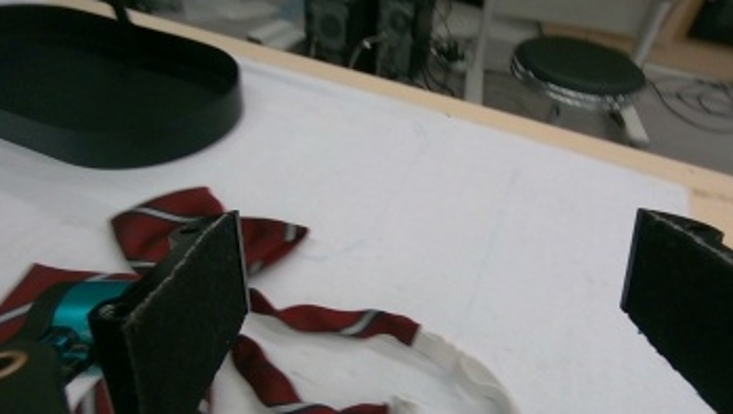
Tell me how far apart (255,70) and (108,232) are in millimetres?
228

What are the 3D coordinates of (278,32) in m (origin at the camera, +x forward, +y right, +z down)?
(1.792, -0.338, -0.675)

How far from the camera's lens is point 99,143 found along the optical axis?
0.982 feet

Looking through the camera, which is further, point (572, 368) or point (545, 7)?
point (545, 7)

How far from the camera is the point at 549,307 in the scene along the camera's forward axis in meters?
0.24

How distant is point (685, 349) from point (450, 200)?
0.760 feet

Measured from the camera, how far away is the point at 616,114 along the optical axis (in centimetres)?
171.1

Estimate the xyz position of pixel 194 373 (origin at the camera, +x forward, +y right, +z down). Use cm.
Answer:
(7.6, -2.9, 2.8)

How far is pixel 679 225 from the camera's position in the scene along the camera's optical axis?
0.08 m

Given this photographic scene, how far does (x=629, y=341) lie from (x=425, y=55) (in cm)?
181.1

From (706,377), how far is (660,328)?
0.043ft

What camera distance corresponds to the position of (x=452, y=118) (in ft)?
1.28

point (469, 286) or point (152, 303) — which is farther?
point (469, 286)

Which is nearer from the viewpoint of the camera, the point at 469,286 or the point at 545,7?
the point at 469,286

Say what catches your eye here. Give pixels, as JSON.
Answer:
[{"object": "bow tie", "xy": [156, 234]}]

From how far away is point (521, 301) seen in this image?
0.25 meters

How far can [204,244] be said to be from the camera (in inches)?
3.23

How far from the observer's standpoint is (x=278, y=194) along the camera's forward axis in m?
0.30
